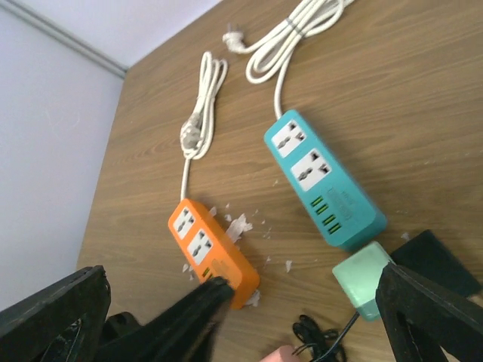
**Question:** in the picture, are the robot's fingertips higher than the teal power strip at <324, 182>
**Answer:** no

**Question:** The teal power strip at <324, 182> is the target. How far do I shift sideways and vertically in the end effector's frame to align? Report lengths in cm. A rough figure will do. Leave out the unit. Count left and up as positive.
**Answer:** -8, -5

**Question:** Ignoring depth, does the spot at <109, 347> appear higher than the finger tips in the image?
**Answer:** no

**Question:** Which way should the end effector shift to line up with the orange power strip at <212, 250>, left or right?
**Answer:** left

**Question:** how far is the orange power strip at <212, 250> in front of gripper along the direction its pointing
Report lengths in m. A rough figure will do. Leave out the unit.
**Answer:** 0.20

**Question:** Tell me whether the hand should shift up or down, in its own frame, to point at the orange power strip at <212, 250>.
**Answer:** down

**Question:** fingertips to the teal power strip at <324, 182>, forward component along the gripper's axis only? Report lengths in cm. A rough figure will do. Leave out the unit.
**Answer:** 18

